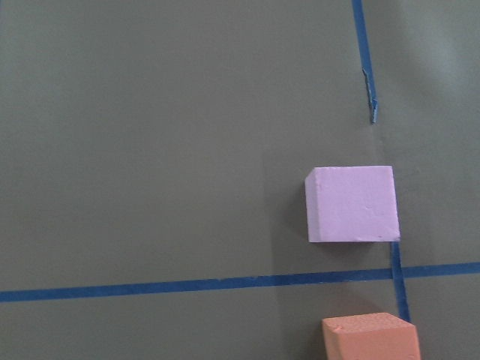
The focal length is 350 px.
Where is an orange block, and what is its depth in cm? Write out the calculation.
Position in the image: (370, 337)
Opposite edges: (324, 336), (417, 336)
Size in the image = 417 − 324 = 93 px
True size ≈ 7.7 cm
Distance from the camera = focal length × true size / size in the image = 350 × 7.7 / 93 = 29.0 cm
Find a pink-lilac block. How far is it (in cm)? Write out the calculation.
Position in the image: (350, 200)
Opposite edges: (306, 205), (396, 203)
Size in the image = √((396 − 306)² + (205 − 203)²) = 90 px
True size ≈ 7.8 cm
Distance from the camera = focal length × true size / size in the image = 350 × 7.8 / 90 = 30.3 cm
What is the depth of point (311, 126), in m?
0.368
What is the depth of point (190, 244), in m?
0.352
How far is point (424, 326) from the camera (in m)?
0.328
